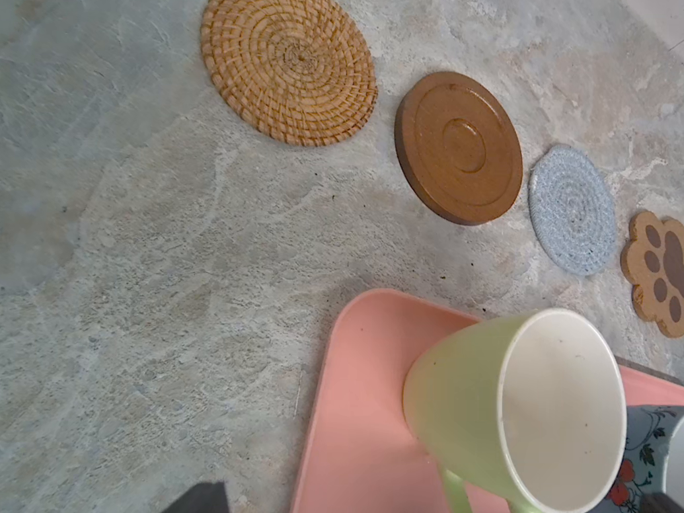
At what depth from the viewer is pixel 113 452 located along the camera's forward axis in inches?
8.71

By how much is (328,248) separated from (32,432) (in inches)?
5.88

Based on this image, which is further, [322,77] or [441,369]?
[322,77]

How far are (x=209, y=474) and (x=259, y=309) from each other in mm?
76

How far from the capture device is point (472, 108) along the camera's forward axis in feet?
1.075

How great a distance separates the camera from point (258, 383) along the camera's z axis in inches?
9.71

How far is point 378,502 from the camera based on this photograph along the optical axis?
0.253 m

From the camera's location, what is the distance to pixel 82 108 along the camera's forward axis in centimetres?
24.6

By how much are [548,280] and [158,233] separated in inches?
10.61

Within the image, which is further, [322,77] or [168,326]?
[322,77]

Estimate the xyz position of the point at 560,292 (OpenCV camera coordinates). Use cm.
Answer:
(17.8, 2.8, 33.6)

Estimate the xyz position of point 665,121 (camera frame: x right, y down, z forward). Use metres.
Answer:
(0.375, -0.147, 0.449)

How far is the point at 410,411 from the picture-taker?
25.7cm

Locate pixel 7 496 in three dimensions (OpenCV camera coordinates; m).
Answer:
(-0.127, 0.087, 0.208)

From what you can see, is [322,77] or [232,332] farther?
[322,77]

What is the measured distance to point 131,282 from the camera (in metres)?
0.237

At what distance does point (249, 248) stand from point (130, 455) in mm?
103

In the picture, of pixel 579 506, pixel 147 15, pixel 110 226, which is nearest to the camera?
pixel 579 506

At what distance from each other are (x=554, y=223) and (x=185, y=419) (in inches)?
11.35

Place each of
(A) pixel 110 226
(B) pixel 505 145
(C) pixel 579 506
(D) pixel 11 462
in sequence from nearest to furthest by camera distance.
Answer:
1. (C) pixel 579 506
2. (D) pixel 11 462
3. (A) pixel 110 226
4. (B) pixel 505 145

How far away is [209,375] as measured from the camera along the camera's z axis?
0.240 m

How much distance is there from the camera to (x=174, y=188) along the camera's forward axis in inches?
9.92

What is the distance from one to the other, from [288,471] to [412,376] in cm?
8.0
